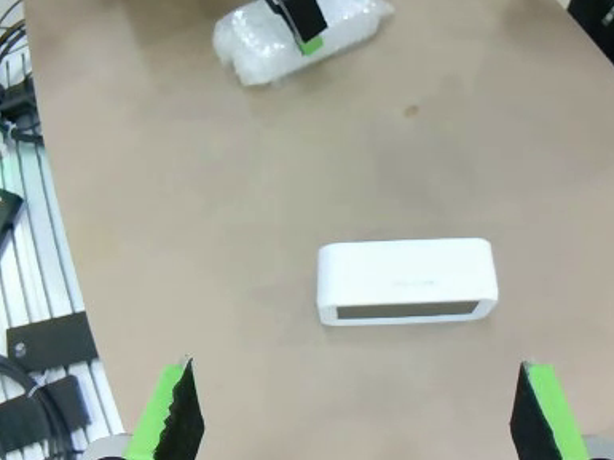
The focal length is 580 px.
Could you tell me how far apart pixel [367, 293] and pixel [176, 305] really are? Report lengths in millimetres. 179 millimetres
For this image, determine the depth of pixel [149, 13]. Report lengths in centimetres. 63.8 centimetres
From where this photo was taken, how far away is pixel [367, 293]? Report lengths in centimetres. 41.2 centimetres
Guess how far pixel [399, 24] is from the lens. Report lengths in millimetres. 601 millimetres
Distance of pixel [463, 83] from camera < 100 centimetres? yes
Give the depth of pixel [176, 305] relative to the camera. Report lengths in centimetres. 49.4 centimetres
